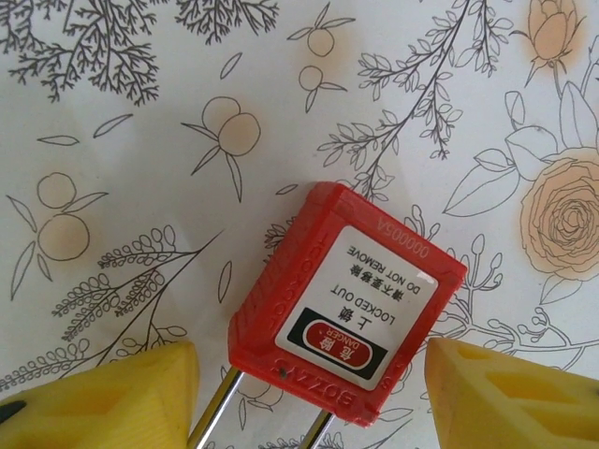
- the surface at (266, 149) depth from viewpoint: 3.6 in
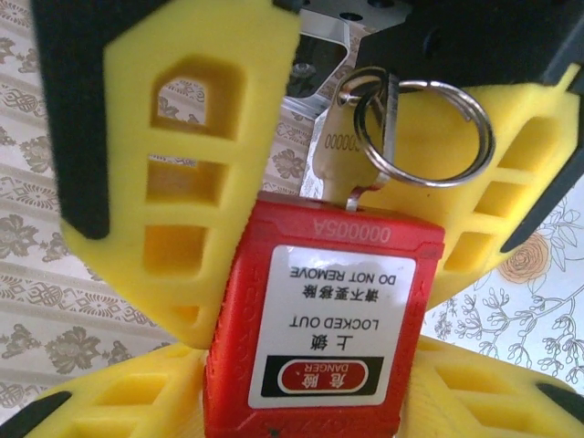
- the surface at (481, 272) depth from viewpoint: 3.0 in
